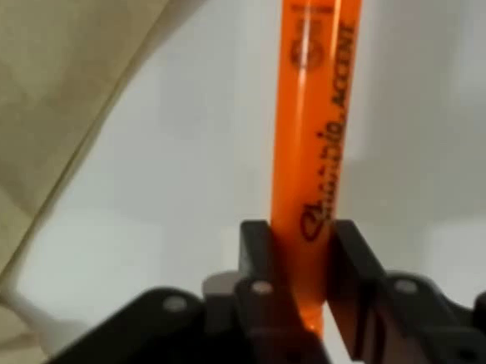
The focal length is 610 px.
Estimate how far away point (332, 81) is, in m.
0.132
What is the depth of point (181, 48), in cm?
17.7
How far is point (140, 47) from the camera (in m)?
0.170
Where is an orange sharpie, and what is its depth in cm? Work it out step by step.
Location: (319, 93)
Edges: (274, 137), (343, 143)
Span in pixels = √((343 - 274)² + (143 - 137)²) = 69 px
Physical span ≈ 1.6 cm
Depth = focal length · physical span / span in pixels = 610 · 1.6 / 69 = 14.1 cm
